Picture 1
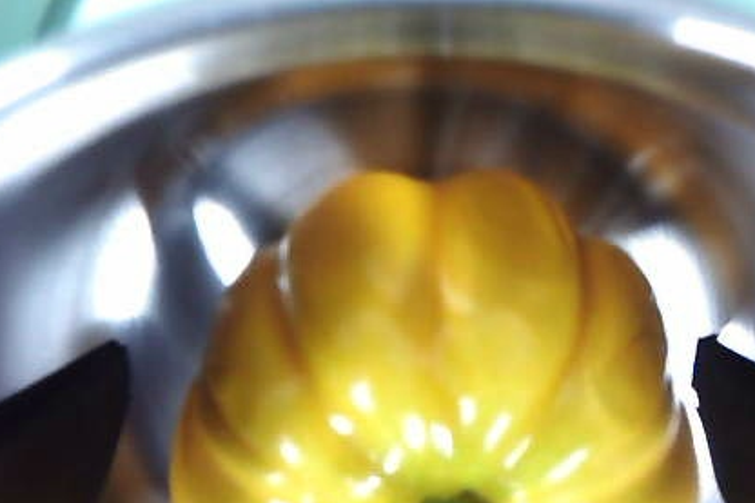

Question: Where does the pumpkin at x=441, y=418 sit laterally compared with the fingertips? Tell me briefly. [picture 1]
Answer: 0.003 meters right, more or less.

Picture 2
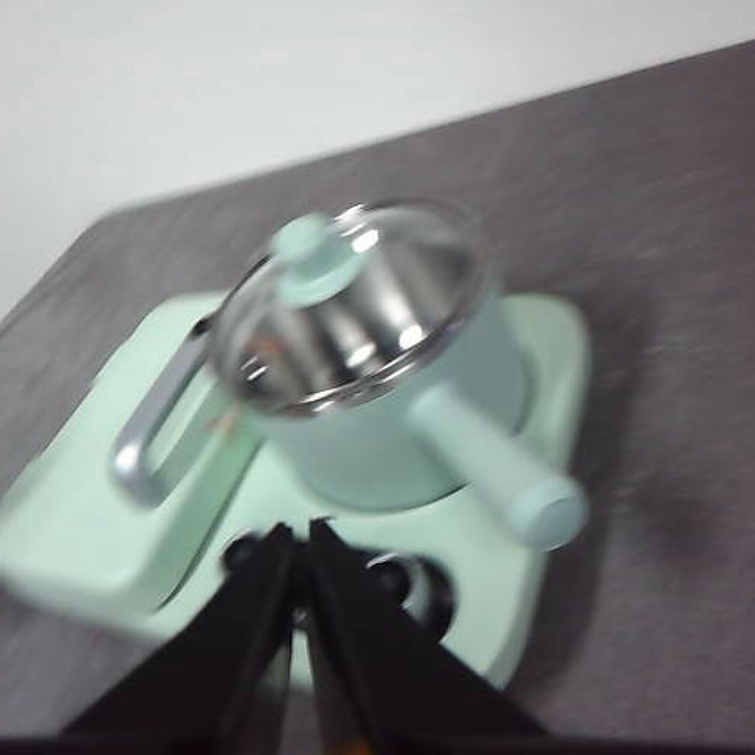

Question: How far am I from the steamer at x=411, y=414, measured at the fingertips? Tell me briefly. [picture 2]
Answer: Around 0.205 meters to the steamer at x=411, y=414.

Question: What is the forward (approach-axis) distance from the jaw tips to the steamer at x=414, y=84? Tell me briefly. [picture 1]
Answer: About 0.055 meters.

